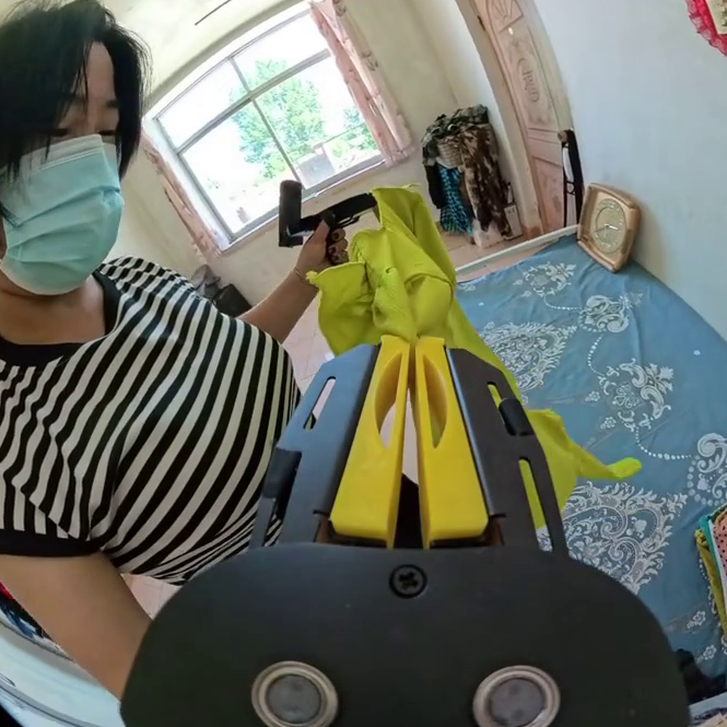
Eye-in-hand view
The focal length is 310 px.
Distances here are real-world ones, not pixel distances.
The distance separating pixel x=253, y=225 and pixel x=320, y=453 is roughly 383cm.
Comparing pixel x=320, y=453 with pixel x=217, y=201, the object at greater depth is pixel x=217, y=201.
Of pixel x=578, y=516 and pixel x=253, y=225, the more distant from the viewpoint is pixel x=253, y=225.
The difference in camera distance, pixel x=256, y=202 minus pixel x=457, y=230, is 57cm.
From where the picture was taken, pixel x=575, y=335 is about 92cm away.
